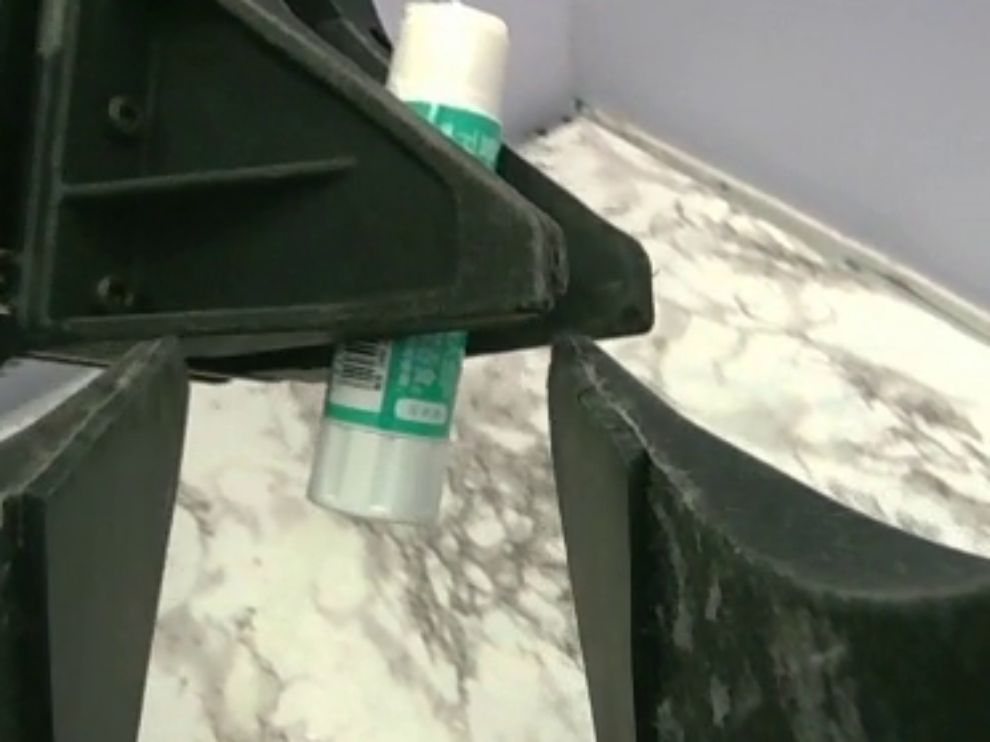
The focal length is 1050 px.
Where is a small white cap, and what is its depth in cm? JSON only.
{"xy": [453, 46], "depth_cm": 15.5}
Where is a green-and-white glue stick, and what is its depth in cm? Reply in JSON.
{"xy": [381, 456], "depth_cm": 14.7}
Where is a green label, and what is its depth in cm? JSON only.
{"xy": [400, 384], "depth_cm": 14.8}
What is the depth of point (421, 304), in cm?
13.6
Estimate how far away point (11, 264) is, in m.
0.17
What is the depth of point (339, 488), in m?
0.15
